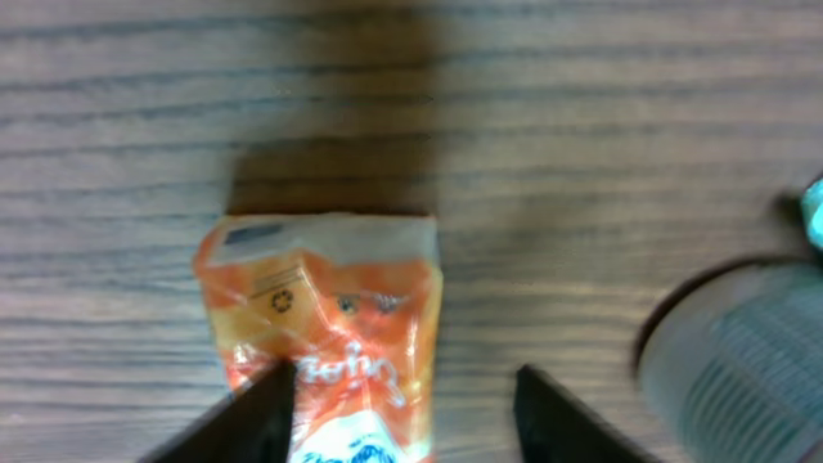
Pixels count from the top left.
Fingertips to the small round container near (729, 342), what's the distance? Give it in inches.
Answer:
Around 3.4 in.
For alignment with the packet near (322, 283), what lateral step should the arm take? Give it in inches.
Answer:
0.7 in to the left.
